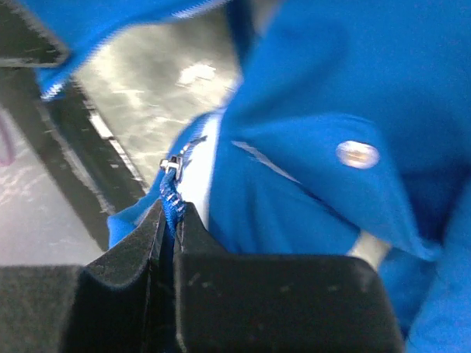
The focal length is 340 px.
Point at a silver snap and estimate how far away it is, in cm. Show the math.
Position in the image: (357, 154)
Endpoints: (336, 149), (378, 160)
Size in the image = √((378 - 336)² + (160 - 149)²) = 43 px
Physical size ≈ 2.4 cm
Depth = focal length × physical size / size in the image = 340 × 2.4 / 43 = 19.0 cm
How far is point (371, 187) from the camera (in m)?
0.200
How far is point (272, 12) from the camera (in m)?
0.269
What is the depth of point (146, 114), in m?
0.350
